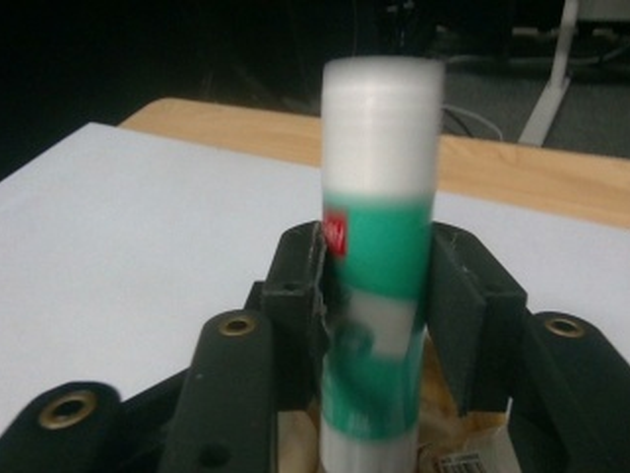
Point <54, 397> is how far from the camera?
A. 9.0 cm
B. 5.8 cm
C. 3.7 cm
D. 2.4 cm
B
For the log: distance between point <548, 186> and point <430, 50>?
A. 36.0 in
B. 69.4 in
B
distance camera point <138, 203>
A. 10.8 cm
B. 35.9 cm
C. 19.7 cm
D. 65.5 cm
B
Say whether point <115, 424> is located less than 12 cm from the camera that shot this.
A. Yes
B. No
A
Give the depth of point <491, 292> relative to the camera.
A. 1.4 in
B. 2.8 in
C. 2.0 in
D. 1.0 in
B
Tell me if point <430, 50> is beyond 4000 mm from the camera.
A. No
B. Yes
A
